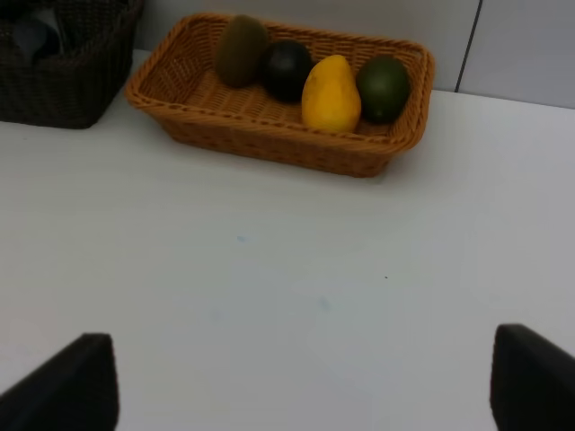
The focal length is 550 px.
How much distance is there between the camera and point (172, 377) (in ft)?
1.367

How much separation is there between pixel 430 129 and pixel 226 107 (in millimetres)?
237

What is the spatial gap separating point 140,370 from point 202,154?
25.4cm

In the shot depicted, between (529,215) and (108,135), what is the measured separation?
45.2cm

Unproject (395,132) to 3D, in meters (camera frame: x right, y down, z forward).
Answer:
(0.112, -0.089, 0.577)

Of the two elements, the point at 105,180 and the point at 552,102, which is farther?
the point at 552,102

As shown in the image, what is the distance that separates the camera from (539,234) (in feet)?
1.723

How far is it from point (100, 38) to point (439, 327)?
1.442 ft

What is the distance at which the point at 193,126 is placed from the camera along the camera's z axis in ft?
1.839

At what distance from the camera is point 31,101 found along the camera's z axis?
0.583 meters

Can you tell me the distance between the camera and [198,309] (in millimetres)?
459

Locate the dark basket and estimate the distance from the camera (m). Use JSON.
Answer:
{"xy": [62, 81], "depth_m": 0.553}

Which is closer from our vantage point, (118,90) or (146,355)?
(146,355)

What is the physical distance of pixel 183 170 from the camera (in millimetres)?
576

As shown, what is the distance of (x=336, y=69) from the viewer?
0.576 meters

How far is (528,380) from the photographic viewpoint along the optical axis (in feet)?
0.360

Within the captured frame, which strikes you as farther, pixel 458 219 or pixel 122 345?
pixel 458 219

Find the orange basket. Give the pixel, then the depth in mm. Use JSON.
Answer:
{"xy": [269, 145], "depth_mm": 554}

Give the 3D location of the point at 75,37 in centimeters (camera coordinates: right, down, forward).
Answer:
(-26.4, -22.2, 68.3)
